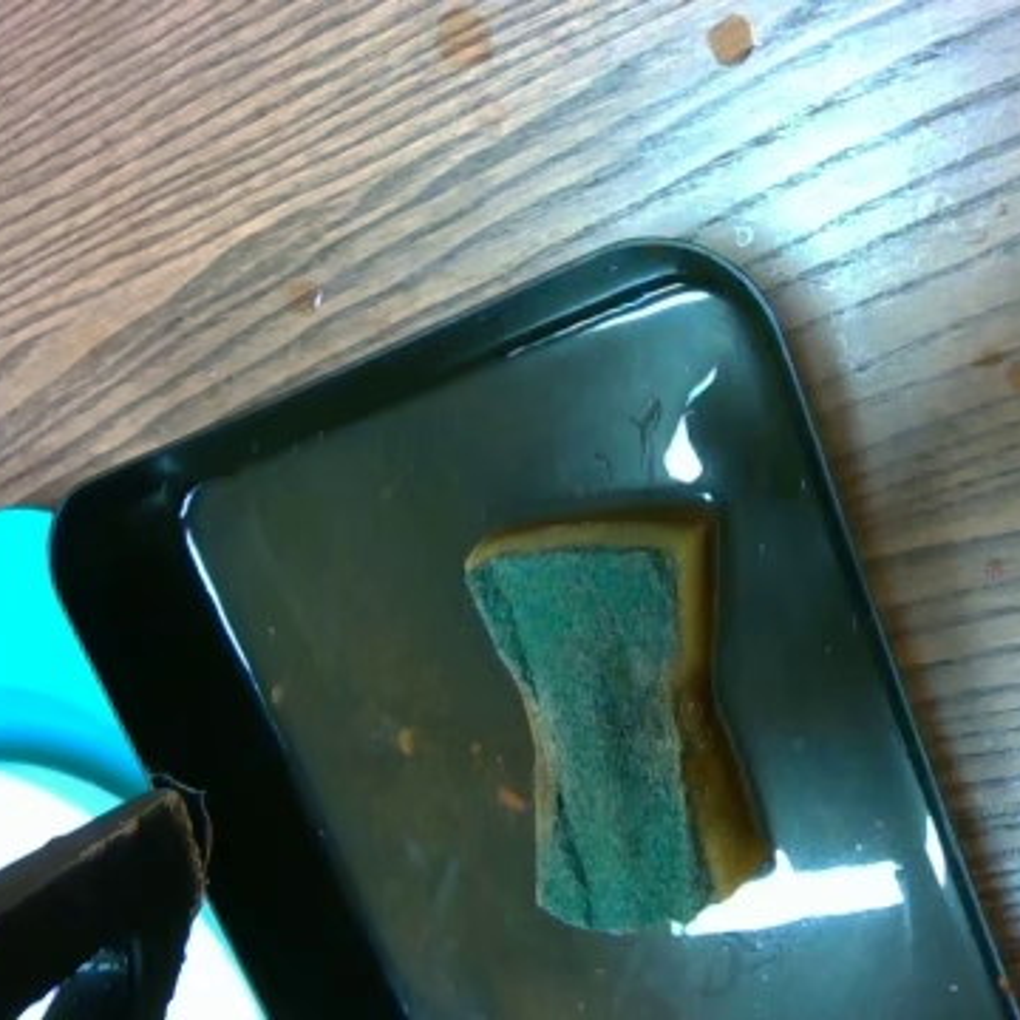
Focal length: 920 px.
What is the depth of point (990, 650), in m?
0.209
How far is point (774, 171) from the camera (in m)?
0.197
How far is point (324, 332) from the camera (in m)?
0.235
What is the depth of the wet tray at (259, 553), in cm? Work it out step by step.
Real span ≈ 18.1 cm
Edge pixels: (216, 836), (872, 610)
Span in pixels = √((872 - 216)² + (836 - 610)²) = 694 px
Depth = focal length · real span / span in pixels = 920 · 18.1 / 694 = 24.0 cm
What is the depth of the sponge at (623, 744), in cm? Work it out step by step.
Real span ≈ 9.5 cm
Edge pixels: (584, 523), (655, 922)
Span in pixels = √((655 - 584)² + (922 - 523)²) = 405 px
Depth = focal length · real span / span in pixels = 920 · 9.5 / 405 = 21.6 cm
